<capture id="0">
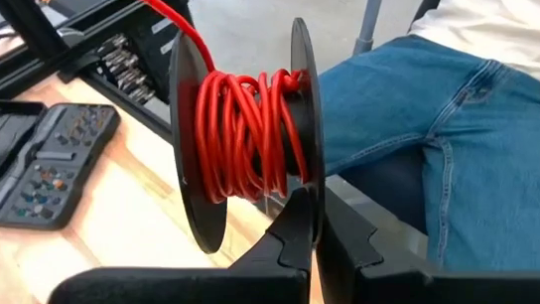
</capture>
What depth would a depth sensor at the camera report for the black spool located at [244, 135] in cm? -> The camera is 10.6 centimeters from the black spool located at [244, 135].
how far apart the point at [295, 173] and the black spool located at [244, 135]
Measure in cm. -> I'd say 2.1 centimeters.
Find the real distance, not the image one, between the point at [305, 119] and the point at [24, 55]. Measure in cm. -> They're about 55.2 centimeters apart.
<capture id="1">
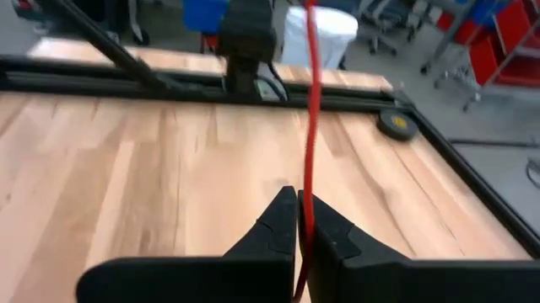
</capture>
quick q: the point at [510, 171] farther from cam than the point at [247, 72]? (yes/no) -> Yes.
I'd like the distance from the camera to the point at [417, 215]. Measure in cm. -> I'd say 38.0 centimeters.
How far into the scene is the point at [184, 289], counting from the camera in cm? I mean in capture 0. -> It's roughly 3.5 centimeters from the lens.
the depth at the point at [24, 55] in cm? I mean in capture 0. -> Depth: 48.7 centimeters.
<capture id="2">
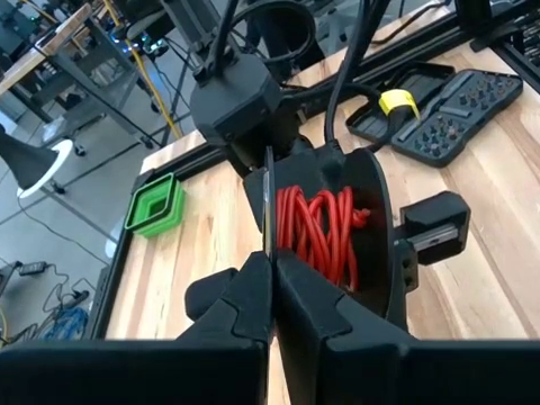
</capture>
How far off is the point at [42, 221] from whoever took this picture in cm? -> Looks like 339.6 centimeters.
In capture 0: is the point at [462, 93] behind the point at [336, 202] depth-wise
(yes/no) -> Yes.
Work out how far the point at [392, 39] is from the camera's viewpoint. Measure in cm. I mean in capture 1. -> I'd say 368.0 centimeters.
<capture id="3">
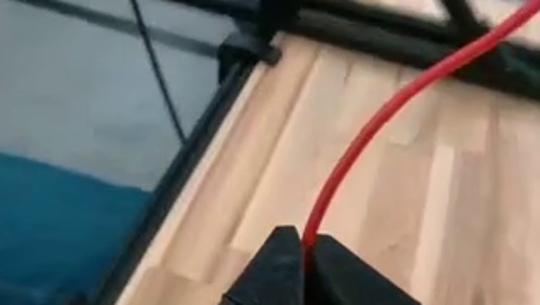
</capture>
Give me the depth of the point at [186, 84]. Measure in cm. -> Estimated at 164.2 centimeters.
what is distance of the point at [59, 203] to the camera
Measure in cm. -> Its depth is about 52.6 centimeters.
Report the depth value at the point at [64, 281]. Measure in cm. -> 51.4 centimeters or so.
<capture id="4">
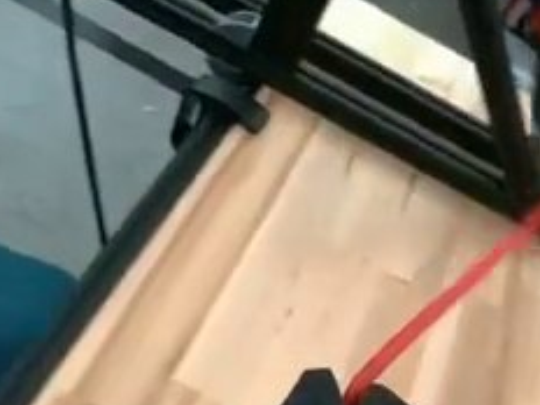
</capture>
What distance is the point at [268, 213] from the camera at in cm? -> The depth is 50.8 centimeters.
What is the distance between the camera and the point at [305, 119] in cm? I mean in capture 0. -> Close to 10.4 centimeters.
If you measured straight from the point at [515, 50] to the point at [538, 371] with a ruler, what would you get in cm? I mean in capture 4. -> It comes to 174.2 centimeters.
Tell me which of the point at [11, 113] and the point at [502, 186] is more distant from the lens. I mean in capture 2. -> The farther one is the point at [11, 113].
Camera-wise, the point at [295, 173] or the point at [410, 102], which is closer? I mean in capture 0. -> The point at [295, 173] is closer to the camera.
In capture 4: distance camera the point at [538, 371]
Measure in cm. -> Its depth is about 49.8 centimeters.
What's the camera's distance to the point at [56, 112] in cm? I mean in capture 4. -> Roughly 154.4 centimeters from the viewpoint.
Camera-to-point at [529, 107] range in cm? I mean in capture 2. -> The point at [529, 107] sits about 49.0 centimeters away.
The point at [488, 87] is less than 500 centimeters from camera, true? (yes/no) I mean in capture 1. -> Yes.
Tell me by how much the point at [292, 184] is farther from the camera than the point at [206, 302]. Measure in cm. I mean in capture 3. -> Roughly 7.9 centimeters farther from the camera.
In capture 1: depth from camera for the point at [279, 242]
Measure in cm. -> Somewhere near 6.3 centimeters.
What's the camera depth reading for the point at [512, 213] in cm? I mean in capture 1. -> It's about 40.3 centimeters away.
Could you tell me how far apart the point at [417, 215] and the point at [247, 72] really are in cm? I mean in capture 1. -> Approximately 33.7 centimeters.
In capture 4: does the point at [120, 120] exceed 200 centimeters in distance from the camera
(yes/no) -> No.
